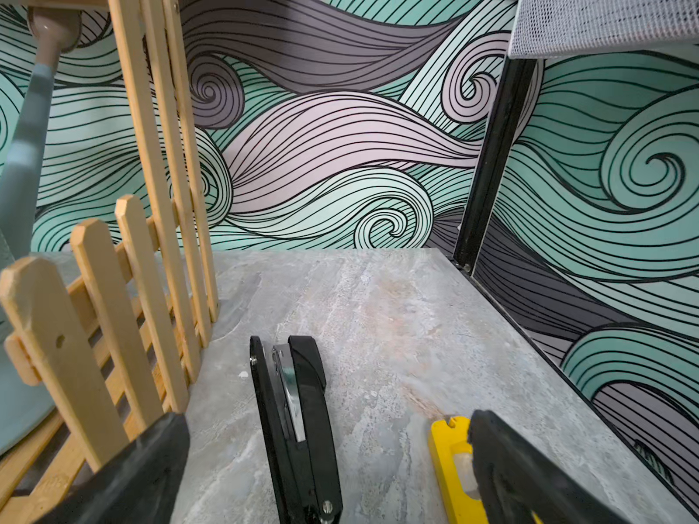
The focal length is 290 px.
Compute the lateral displacement of the stapler @ column 295, row 408 from the center of the fingertips. Use centimetres. Number only. Count right as positive.
=> -2
